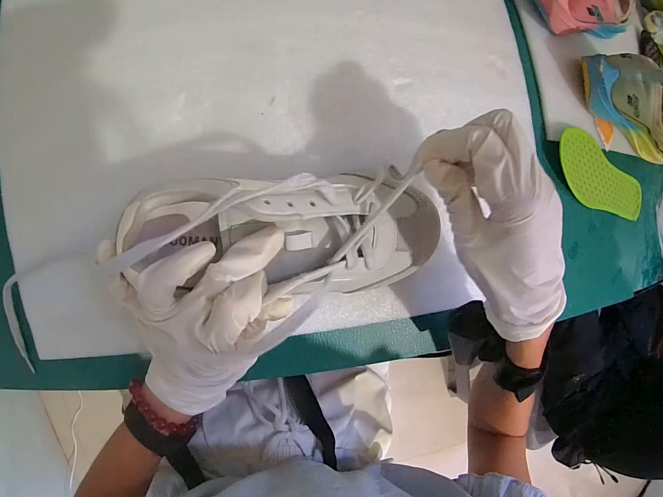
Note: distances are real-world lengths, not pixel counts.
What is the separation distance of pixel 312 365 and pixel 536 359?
0.20 metres

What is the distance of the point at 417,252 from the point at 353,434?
27.6 centimetres

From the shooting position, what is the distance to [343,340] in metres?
0.32

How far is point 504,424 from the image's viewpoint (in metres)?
0.29

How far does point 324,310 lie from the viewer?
297mm

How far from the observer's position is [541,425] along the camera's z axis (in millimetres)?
762

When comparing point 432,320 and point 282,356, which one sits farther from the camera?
point 432,320

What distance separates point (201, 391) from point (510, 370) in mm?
231

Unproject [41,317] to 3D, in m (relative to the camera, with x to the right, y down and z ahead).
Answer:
(-0.247, 0.057, 0.233)

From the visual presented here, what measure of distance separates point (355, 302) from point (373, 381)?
225 mm

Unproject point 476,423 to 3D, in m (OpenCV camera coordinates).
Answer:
(0.160, 0.174, 0.324)

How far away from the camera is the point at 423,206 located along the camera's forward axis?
0.848ft

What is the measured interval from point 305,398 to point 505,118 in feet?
1.23

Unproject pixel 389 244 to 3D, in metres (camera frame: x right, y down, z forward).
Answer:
(0.041, -0.003, 0.252)

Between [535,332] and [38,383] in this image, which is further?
[38,383]

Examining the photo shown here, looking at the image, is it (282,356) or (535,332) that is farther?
(282,356)

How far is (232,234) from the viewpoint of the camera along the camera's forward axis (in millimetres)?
225

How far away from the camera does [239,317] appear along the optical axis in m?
0.18

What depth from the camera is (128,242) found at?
17.5 centimetres

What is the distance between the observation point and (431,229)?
0.873 ft

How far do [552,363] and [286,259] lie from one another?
765 millimetres
